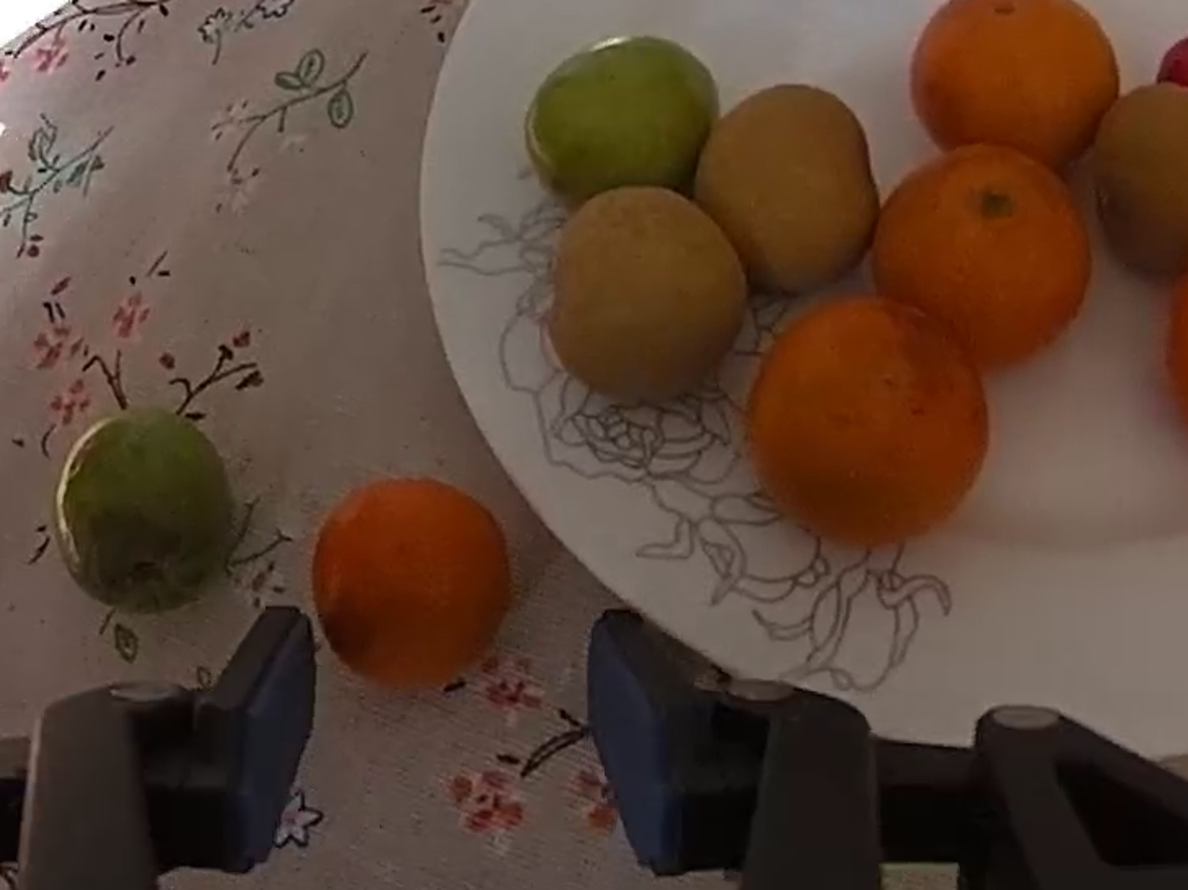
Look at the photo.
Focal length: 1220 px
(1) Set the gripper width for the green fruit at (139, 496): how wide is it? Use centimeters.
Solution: approx. 2.8 centimeters
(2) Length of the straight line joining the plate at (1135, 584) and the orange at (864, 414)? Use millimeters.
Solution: approx. 46 millimeters
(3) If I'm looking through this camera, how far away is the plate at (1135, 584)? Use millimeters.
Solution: approx. 139 millimeters
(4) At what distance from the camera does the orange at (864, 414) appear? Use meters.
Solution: approx. 0.140 meters
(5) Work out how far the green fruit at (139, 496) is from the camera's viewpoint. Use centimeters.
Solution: approx. 18.2 centimeters
